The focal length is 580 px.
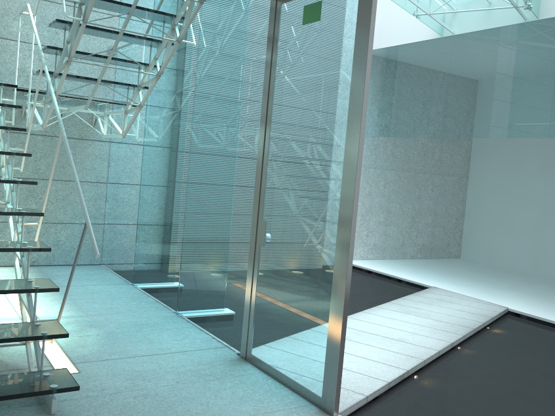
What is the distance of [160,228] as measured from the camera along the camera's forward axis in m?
4.48

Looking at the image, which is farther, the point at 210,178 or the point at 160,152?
the point at 160,152

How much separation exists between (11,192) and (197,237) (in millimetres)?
1183

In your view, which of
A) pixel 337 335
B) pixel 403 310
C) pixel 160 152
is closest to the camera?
pixel 337 335

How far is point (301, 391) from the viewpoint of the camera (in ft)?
9.43

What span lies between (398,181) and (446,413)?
5.12 meters

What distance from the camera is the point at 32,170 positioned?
5.29 metres

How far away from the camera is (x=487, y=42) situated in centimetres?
569

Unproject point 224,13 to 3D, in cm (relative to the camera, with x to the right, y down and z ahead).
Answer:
(-34, -126, 372)

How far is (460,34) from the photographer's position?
596 cm

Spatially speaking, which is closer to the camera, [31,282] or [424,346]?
[31,282]

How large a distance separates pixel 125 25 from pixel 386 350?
2748mm

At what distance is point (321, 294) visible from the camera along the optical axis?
9.08ft

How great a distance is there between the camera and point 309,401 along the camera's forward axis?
280 cm

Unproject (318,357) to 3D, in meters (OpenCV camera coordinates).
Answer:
(0.19, 0.71, 2.77)

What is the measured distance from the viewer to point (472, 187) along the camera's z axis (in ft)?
28.1

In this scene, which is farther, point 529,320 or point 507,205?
point 507,205

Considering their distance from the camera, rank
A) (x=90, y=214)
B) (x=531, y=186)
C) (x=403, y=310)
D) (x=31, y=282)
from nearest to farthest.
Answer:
(x=31, y=282) < (x=403, y=310) < (x=90, y=214) < (x=531, y=186)

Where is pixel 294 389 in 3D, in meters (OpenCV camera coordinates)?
(0.09, 0.91, 2.92)

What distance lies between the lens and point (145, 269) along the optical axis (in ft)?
15.4

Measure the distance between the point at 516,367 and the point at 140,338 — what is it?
7.92ft

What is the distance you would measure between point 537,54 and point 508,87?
15.3 inches

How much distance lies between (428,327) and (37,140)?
377cm
